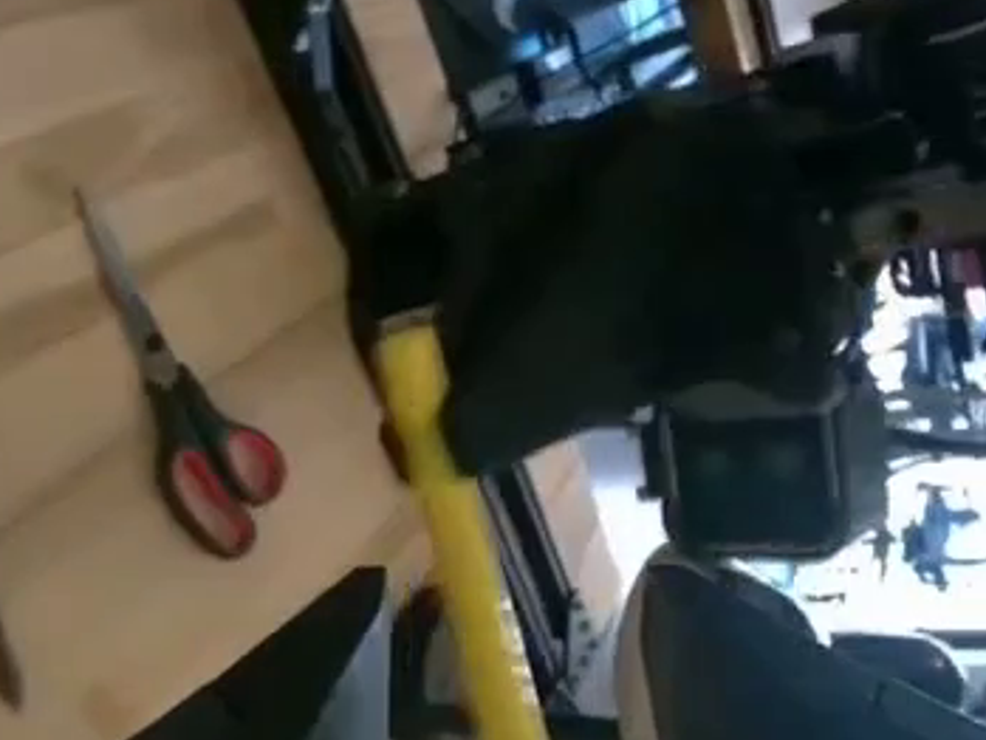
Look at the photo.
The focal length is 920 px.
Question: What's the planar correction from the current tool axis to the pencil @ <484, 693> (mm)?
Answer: 5 mm left, 31 mm down

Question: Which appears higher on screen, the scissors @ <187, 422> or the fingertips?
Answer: the scissors @ <187, 422>

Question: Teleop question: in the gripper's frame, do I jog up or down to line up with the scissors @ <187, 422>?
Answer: down

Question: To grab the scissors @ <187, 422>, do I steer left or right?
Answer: left

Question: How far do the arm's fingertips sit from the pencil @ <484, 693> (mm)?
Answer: 43 mm

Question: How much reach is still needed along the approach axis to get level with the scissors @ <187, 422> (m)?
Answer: 0.341 m

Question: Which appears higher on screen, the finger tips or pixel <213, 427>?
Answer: pixel <213, 427>

